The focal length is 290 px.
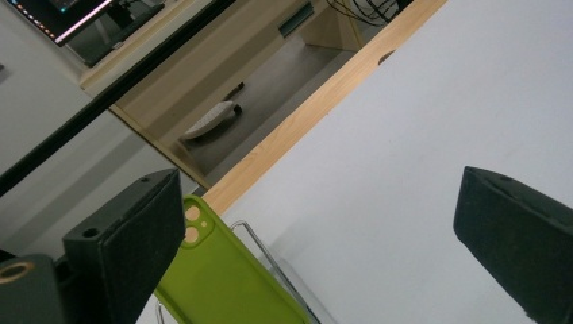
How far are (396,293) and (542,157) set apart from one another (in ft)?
0.53

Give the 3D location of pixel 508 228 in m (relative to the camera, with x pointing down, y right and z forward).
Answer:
(0.017, 0.054, 0.071)

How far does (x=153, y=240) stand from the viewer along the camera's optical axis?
7.3 centimetres

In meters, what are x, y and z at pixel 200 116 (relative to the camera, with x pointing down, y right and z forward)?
(-0.215, -0.415, 1.413)

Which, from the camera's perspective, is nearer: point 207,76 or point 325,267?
point 325,267

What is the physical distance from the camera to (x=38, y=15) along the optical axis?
4.192 feet

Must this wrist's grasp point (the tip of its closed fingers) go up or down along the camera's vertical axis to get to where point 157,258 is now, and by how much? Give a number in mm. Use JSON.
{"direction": "down", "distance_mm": 19}

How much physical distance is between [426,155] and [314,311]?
0.18 m

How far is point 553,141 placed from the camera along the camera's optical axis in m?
0.24

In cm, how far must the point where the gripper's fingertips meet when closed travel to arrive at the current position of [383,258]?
17.0

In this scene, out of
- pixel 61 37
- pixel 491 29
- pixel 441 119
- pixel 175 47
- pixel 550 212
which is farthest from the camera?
pixel 61 37

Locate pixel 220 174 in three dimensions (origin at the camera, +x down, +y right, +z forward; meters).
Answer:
(0.077, -0.368, 1.643)

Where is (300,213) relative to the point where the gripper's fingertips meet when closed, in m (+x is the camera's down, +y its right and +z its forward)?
(0.052, 0.005, 0.210)

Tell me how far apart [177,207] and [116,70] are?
1.26 m

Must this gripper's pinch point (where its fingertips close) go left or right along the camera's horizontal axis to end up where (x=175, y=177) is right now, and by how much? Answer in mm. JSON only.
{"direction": "left", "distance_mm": 43}

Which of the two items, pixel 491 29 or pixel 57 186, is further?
pixel 57 186

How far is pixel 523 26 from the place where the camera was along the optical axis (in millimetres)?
334

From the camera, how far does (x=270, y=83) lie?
2.05 m

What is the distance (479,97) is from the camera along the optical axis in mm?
301

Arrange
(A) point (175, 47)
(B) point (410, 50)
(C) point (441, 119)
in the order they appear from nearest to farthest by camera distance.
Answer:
1. (C) point (441, 119)
2. (B) point (410, 50)
3. (A) point (175, 47)

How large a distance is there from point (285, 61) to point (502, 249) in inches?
86.87

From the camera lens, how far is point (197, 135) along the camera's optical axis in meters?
1.93

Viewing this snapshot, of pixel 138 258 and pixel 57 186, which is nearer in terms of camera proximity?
pixel 138 258

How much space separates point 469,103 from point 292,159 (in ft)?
0.69

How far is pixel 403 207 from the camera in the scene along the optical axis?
10.52 inches

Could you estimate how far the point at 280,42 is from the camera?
1465 mm

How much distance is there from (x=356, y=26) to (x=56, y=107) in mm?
1447
